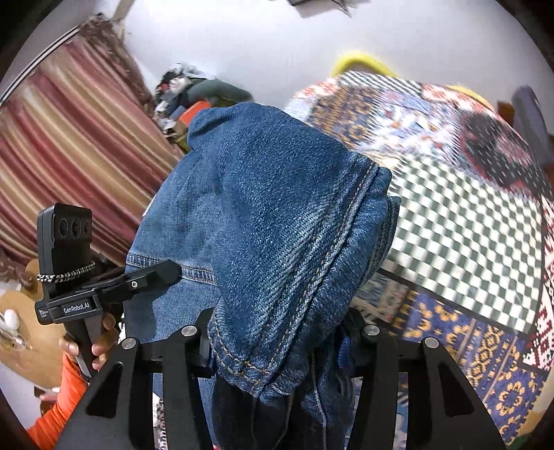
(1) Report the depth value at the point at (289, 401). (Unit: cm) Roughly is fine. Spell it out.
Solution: Seven centimetres
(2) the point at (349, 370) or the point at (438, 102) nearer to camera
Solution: The point at (349, 370)
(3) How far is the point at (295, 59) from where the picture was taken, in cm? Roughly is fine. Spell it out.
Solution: One hundred two centimetres
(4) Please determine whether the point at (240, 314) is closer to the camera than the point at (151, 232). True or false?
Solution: True
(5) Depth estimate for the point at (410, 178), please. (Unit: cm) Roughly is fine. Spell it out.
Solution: Twenty-four centimetres
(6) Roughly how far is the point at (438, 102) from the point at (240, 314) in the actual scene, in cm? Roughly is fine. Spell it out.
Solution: Fifty-six centimetres
